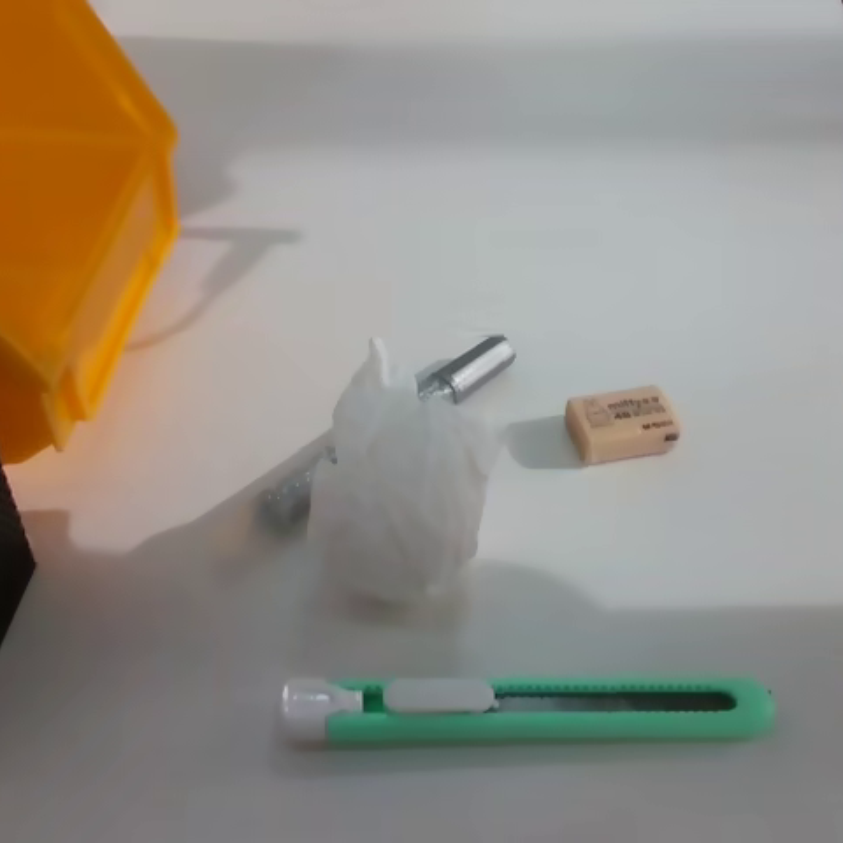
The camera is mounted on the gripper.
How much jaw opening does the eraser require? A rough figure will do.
Approx. 22mm.
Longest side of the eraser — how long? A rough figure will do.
Approx. 34mm.
